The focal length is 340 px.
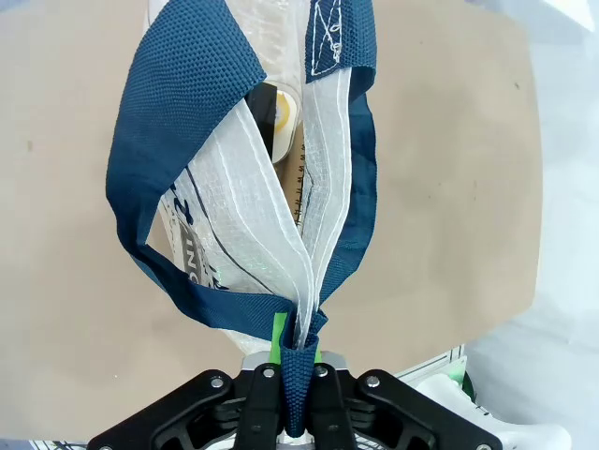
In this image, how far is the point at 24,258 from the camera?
0.992ft

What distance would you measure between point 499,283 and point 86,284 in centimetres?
68.8

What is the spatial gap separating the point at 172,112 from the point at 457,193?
1.622 ft

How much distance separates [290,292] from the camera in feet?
0.41

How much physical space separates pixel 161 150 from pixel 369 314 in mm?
423

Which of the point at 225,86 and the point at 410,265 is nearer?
the point at 225,86

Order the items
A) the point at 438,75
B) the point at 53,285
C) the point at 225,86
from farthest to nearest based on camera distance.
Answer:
the point at 438,75 > the point at 53,285 > the point at 225,86

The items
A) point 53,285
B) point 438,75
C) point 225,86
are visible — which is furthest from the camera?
point 438,75

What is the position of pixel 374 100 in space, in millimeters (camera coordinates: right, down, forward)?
(91, -188, 415)

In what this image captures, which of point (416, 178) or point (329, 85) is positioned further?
point (416, 178)

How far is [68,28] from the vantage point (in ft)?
0.88

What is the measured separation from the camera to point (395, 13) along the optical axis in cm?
39.9

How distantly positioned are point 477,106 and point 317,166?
1.653 feet

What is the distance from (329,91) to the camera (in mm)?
105

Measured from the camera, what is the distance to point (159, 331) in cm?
37.9

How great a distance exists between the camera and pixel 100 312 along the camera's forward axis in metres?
0.35

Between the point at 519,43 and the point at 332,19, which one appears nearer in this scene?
the point at 332,19

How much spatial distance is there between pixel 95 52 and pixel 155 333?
1.128 feet

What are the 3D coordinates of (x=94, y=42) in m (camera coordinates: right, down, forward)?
(-0.241, -0.228, 0.285)

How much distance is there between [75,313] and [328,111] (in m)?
0.39

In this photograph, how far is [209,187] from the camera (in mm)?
115

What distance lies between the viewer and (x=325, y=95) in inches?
4.20

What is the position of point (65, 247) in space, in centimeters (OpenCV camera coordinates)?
(-27.8, 0.5, 32.1)
